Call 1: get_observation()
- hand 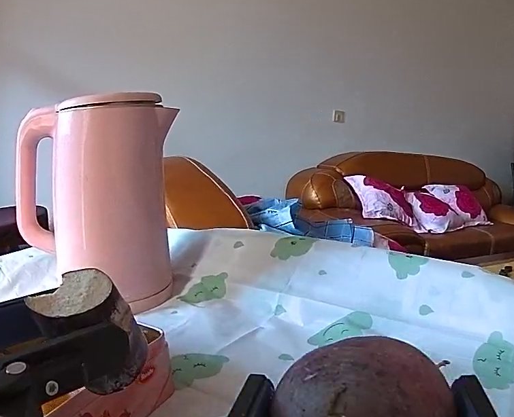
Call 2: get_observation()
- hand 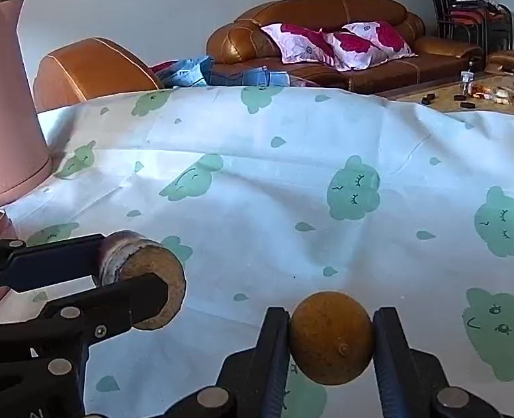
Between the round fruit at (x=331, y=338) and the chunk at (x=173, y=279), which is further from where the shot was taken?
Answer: the chunk
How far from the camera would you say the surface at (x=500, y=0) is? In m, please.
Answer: ~3.19 m
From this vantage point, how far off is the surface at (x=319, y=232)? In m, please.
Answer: ~0.28 m
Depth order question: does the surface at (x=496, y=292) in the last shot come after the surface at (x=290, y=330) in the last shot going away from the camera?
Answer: yes
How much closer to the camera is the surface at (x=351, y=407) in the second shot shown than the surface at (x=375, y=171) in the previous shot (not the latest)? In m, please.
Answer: 2.69 m
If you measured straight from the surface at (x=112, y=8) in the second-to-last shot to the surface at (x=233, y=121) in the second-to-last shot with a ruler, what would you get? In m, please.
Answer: ~1.11 m
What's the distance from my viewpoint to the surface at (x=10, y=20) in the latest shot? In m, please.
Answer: ~0.35 m
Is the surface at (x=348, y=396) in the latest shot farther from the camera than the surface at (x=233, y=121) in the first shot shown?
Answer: no
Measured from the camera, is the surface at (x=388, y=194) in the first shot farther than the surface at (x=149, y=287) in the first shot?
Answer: yes
